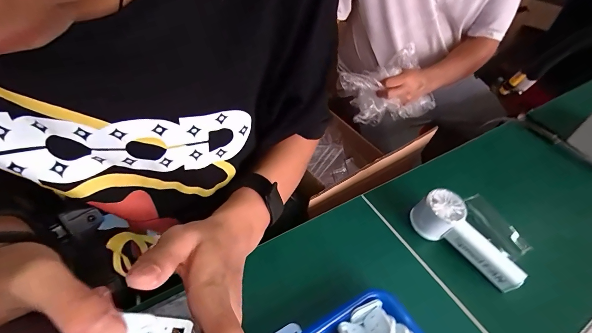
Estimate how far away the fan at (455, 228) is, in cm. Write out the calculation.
Edge pixels: (423, 197), (515, 289)
Real span ~ 18.1 cm
Apparent span = sqrt((515 - 423)**2 + (289 - 197)**2) = 130 px
Focal length ~ 300 px
Depth = focal length * real span / apparent span = 300 * 18.1 / 130 = 41.8 cm
